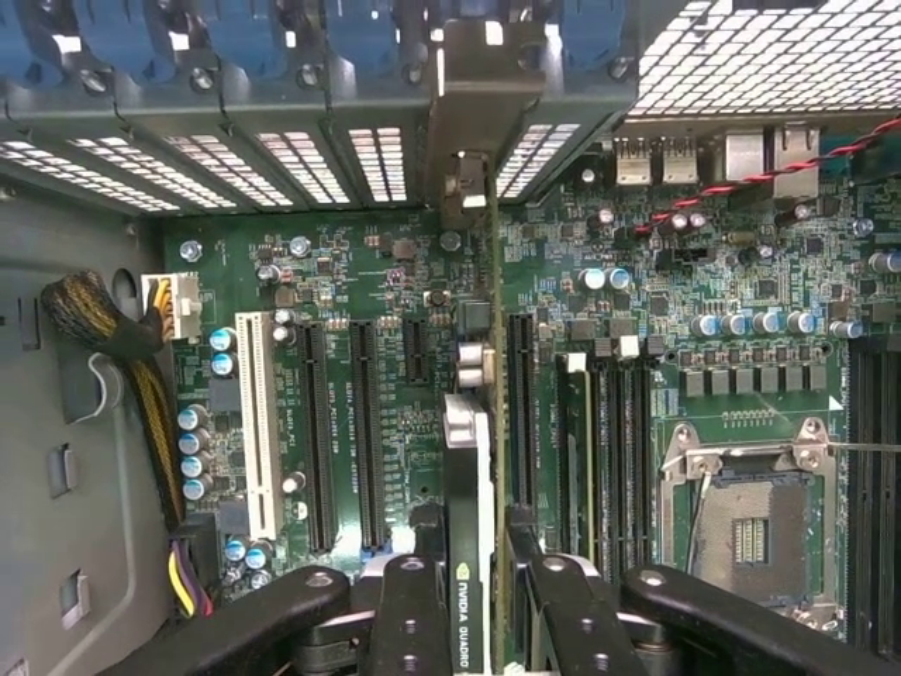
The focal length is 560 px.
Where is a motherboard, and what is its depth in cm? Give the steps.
Location: (668, 373)
Edges: (179, 403), (848, 403)
Size in the image = 848 - 179 = 669 px
Actual size: about 27.5 cm
Distance = focal length * actual size / size in the image = 560 * 27.5 / 669 = 23.0 cm
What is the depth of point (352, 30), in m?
0.095
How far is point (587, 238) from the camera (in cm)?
22.2
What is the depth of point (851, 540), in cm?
23.5
